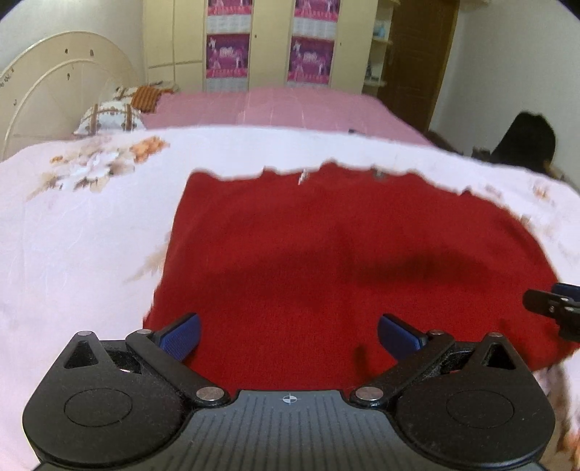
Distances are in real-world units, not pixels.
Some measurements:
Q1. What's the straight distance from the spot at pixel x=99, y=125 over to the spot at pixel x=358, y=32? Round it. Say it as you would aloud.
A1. Seven feet

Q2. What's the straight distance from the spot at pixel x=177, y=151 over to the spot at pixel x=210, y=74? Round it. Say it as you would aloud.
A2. Seven feet

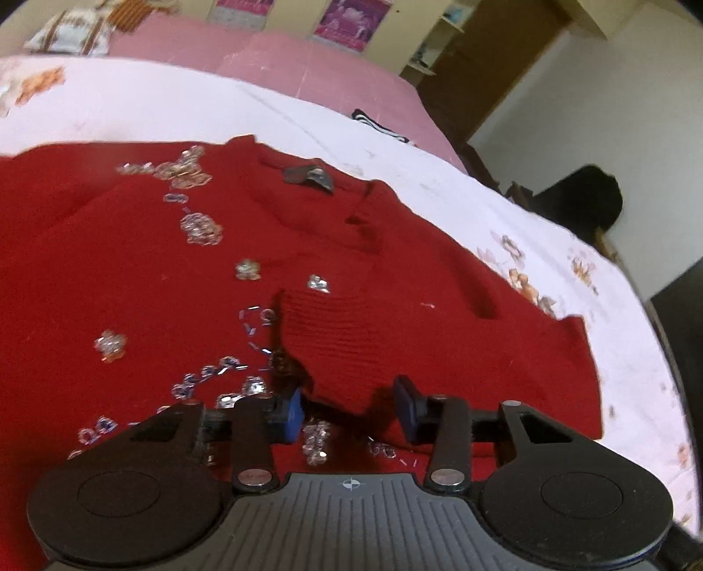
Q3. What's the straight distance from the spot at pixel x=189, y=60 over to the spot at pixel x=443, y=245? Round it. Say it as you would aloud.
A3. Four feet

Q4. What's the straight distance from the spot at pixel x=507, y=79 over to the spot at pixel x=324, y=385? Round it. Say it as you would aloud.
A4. Eleven feet

